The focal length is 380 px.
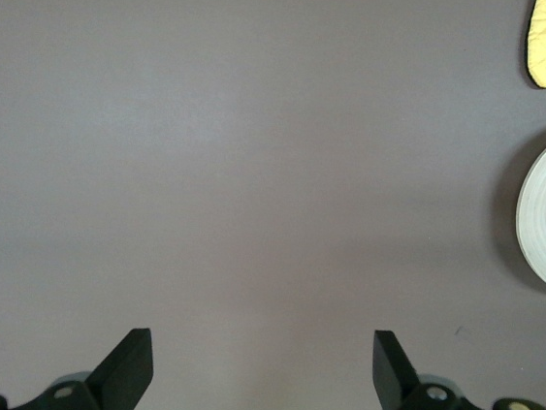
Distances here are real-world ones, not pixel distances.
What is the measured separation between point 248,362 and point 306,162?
1.216 ft

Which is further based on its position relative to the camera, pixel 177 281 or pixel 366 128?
pixel 177 281

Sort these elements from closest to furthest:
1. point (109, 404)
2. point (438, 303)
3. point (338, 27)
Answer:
point (109, 404) → point (338, 27) → point (438, 303)

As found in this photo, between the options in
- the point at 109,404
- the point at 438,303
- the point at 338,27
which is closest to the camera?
the point at 109,404

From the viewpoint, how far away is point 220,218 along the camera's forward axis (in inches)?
25.03

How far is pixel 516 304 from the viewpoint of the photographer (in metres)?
0.631

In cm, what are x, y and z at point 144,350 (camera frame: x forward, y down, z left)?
(14.5, 5.6, 4.9)

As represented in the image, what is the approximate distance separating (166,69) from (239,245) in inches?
12.16

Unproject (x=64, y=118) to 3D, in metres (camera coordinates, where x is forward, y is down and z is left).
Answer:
(0.627, -0.142, 0.342)

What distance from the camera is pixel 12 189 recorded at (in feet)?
2.132

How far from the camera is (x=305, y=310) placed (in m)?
0.652

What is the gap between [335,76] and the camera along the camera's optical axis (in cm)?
59.2

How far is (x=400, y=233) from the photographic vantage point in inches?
24.52

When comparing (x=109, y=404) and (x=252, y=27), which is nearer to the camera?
(x=109, y=404)

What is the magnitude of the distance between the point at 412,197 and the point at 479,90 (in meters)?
0.197

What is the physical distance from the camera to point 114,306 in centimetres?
67.1

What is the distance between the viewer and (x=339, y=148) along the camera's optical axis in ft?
1.992

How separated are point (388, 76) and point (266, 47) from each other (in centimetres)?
19.7

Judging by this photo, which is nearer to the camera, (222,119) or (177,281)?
(222,119)

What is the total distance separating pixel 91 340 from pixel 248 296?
0.986 ft

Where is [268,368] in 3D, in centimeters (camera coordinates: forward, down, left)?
(67.2, 29.6, 0.8)

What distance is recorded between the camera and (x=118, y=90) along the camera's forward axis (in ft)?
2.020

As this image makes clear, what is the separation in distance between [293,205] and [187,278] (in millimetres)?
223
